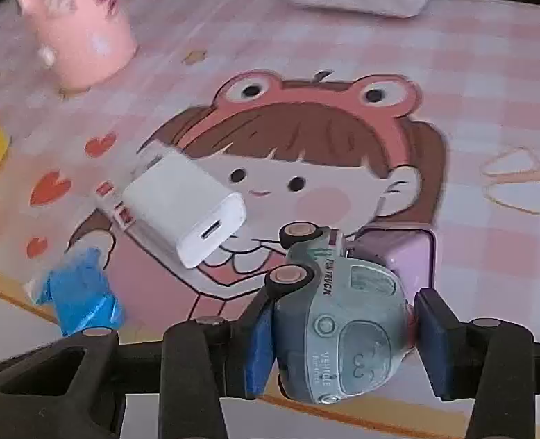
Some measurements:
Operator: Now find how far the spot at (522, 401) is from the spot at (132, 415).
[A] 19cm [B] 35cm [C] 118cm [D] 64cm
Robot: [A]
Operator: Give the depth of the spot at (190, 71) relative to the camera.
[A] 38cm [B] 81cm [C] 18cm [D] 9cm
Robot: [A]
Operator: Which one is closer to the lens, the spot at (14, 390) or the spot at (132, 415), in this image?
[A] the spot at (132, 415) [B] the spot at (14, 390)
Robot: [B]
